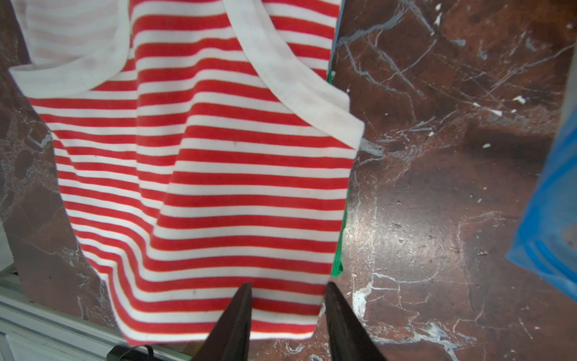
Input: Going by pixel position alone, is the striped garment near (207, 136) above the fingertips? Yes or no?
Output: Yes.
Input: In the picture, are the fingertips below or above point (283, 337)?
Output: In the picture, the fingertips are above point (283, 337).
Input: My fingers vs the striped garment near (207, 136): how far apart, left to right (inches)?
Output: Roughly 1.5 inches left.
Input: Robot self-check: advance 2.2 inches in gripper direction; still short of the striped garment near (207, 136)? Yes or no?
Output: no
